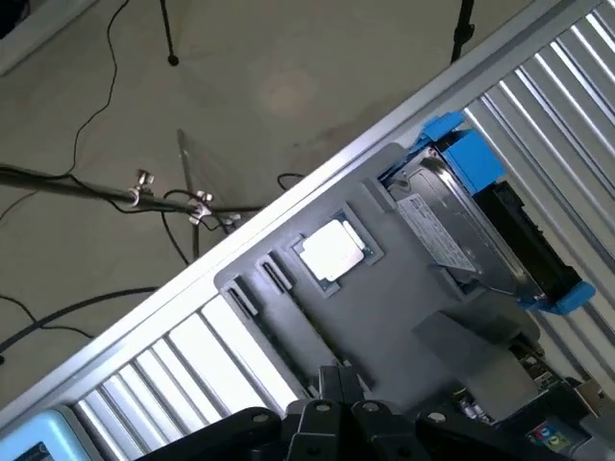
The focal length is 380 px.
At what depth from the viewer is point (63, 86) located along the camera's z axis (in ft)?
4.054

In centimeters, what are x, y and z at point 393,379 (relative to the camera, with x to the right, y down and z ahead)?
(7.6, 12.8, 33.2)

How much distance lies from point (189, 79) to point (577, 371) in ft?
4.100

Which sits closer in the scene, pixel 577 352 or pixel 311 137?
pixel 577 352

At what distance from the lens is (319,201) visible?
1.103ft

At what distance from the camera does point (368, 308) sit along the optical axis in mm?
333

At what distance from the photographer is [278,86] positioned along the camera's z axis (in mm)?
1210

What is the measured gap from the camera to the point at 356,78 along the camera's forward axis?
120.1cm

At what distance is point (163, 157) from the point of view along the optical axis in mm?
1212

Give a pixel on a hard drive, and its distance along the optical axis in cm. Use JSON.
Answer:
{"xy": [452, 241], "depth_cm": 23.9}

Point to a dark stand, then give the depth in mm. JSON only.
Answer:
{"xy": [67, 185], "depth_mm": 362}

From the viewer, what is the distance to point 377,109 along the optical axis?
119.4 centimetres

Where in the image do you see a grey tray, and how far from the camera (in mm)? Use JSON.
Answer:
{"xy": [404, 318], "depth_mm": 332}

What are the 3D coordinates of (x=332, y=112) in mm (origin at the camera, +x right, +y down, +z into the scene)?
(80, -388, 1201)

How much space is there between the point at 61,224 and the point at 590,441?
1409mm

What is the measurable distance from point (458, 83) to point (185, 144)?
1029mm

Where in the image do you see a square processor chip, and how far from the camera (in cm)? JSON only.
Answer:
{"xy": [332, 250], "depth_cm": 32.1}

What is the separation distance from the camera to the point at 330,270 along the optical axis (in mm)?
321

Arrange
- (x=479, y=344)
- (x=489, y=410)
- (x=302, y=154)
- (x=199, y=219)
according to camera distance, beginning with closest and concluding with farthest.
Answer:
1. (x=489, y=410)
2. (x=479, y=344)
3. (x=199, y=219)
4. (x=302, y=154)

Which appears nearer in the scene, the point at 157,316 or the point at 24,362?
the point at 157,316

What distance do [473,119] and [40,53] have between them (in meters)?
1.464
